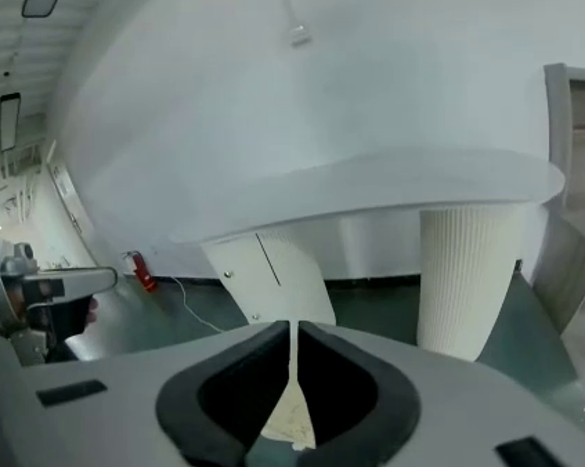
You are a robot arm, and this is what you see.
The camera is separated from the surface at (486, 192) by 27.2 cm.
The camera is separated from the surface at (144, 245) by 173.9 cm.
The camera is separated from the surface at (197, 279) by 169.2 cm.
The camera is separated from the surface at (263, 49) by 67.5 cm.
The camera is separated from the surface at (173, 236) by 59.5 cm.
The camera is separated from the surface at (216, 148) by 98.6 cm.
